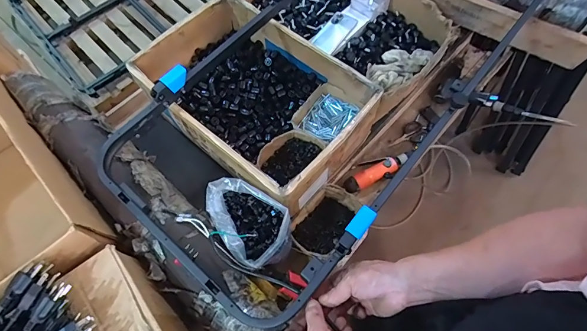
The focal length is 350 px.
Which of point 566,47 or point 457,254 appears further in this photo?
point 566,47

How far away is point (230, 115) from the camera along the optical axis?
91.5 centimetres

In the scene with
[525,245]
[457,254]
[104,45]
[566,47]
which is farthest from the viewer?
[104,45]

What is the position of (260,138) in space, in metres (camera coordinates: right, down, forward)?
(-0.084, -0.069, 0.891)

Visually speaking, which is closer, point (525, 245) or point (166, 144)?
point (525, 245)

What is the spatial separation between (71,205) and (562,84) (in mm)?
1299

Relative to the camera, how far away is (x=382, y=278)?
52.8cm

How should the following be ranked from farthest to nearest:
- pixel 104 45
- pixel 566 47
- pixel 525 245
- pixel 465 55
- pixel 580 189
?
pixel 104 45
pixel 580 189
pixel 465 55
pixel 566 47
pixel 525 245

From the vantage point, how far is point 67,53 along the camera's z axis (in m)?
1.847

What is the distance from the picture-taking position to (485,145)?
1.591m

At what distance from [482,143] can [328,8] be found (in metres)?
0.972

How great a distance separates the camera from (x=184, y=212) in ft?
2.209

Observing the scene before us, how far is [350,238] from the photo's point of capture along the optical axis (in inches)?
22.43

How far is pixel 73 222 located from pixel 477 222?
1.626 meters

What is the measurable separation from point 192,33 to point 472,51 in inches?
32.94

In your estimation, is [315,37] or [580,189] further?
[580,189]

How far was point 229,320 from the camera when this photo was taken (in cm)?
58.4

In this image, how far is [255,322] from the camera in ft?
1.843

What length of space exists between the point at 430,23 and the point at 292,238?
730 mm

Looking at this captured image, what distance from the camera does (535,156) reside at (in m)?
1.532

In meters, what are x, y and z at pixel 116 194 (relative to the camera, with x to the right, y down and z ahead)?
(-0.325, 0.053, 0.648)

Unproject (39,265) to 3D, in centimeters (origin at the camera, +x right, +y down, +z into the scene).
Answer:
(-38.1, 14.9, 53.2)

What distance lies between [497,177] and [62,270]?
1.651m
